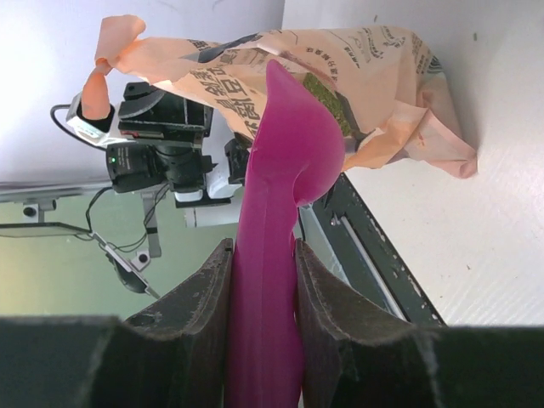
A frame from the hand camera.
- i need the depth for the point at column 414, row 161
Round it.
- The point at column 414, row 161 appears at a camera distance of 38 cm.
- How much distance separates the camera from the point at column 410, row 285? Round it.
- The distance between the lens and the point at column 410, row 285 is 41 cm.
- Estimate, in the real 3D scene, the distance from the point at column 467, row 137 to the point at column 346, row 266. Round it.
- Taking depth into account, the point at column 467, row 137 and the point at column 346, row 266 are 29 cm apart.
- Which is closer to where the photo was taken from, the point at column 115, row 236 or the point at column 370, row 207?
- Out of the point at column 115, row 236 and the point at column 370, row 207, closest to the camera is the point at column 370, row 207.
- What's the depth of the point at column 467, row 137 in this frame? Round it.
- The distance from the camera to the point at column 467, row 137 is 31 cm.
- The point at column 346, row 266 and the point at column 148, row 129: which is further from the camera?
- Between the point at column 148, row 129 and the point at column 346, row 266, the one that lies farther from the camera is the point at column 346, row 266.
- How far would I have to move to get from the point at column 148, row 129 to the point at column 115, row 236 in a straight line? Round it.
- The direct distance between the point at column 148, row 129 and the point at column 115, row 236 works out to 68 cm.
